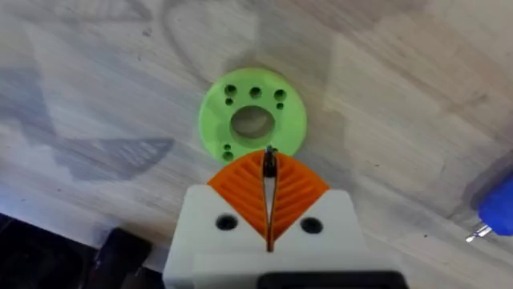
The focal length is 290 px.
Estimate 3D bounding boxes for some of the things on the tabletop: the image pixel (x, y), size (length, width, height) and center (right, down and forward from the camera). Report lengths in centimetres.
- green round disc: [260, 89], [8.5, 7.5, 2.1], [-0.4, -2.6, 24.3] cm

